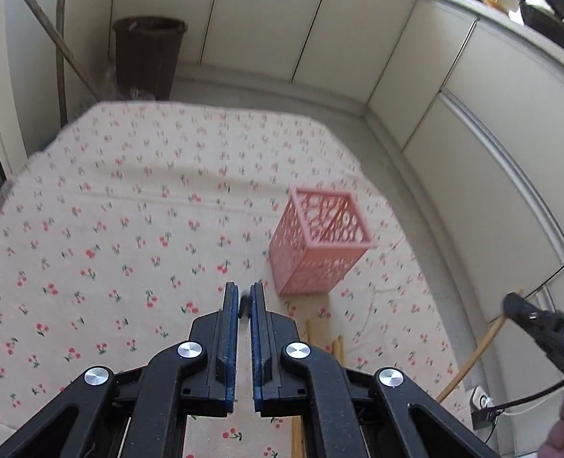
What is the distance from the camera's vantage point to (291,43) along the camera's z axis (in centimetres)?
106.1

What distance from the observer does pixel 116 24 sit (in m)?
0.699

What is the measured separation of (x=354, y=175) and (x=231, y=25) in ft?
2.859

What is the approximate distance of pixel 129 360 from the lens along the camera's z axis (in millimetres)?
232

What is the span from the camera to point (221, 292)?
1.026ft

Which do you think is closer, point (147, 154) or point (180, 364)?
point (180, 364)

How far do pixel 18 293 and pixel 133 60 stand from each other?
83.5 centimetres

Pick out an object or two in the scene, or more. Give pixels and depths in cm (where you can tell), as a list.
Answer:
- cherry-print bench [101, 252]: 28.7 cm
- thin black chopstick [245, 306]
- pink perforated basket [319, 252]: 27.6 cm

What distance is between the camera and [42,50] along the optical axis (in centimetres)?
42.7

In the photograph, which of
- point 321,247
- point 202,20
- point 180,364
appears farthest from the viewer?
point 202,20

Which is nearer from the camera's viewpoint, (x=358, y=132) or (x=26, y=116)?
(x=26, y=116)

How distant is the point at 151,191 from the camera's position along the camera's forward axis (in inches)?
14.37

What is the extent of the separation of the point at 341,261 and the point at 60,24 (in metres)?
0.676

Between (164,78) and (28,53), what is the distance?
21.03 inches

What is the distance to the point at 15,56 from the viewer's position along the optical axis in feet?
1.094

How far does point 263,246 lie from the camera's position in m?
0.372

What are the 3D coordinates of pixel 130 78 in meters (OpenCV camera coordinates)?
(-0.489, -0.502, 0.804)

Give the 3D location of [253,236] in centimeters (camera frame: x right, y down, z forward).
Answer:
(-3.7, 0.9, 37.7)
